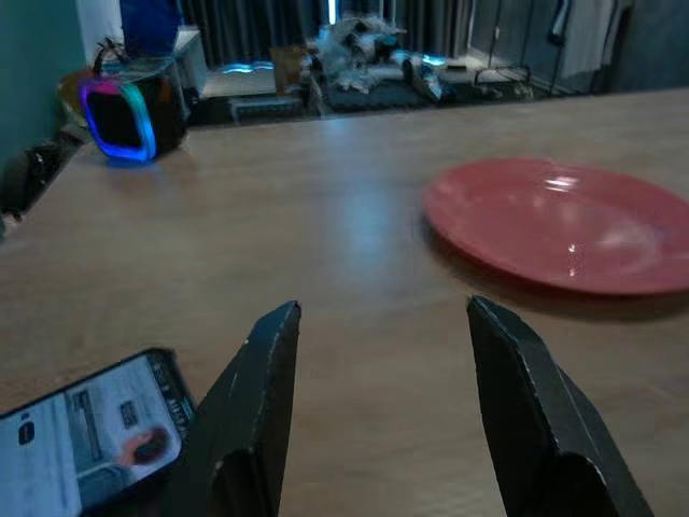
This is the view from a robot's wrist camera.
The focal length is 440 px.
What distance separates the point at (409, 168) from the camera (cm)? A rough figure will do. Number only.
47
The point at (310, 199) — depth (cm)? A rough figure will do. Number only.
41
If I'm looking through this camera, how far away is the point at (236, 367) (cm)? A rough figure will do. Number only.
8
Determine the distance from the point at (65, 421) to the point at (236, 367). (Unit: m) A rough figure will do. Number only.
0.17
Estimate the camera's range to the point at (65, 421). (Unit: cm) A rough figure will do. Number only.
20
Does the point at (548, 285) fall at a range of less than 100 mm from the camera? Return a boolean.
False
